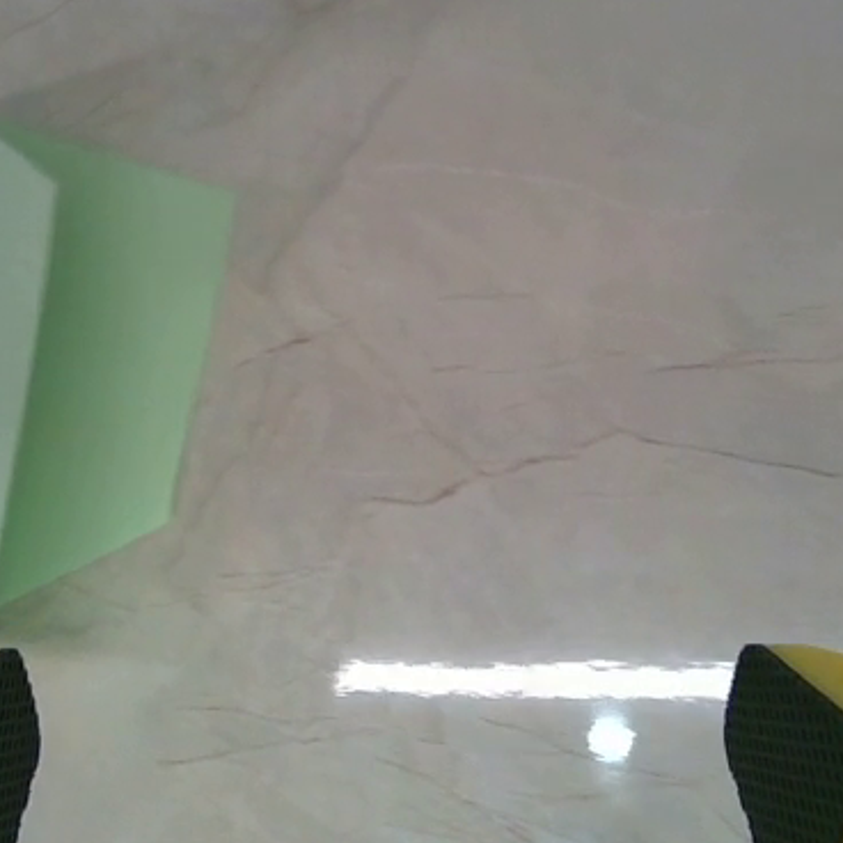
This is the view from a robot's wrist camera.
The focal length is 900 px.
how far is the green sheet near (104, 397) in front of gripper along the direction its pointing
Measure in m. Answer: 0.166 meters ahead.
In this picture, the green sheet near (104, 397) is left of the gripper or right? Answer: The green sheet near (104, 397)? left.
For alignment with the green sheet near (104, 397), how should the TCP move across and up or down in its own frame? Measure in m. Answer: Move the gripper 0.080 meters to the left and 0.057 meters down.
